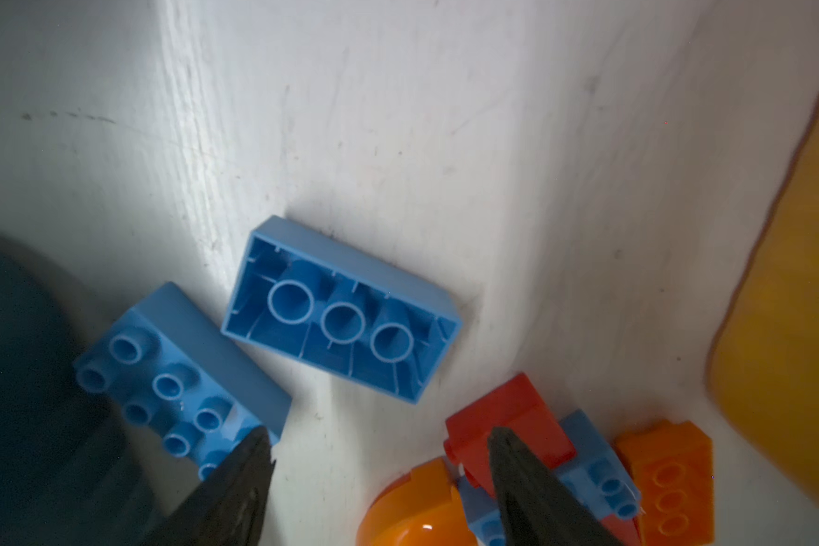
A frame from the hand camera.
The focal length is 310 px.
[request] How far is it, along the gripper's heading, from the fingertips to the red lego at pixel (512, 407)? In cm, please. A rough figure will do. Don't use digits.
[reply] two centimetres
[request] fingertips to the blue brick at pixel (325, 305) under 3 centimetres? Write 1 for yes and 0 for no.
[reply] 0
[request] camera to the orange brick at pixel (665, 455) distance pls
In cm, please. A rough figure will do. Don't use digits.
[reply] thirteen centimetres
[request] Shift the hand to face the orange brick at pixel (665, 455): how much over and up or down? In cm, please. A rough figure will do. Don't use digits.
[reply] right: twelve centimetres, down: three centimetres
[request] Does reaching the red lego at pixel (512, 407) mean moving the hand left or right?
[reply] right
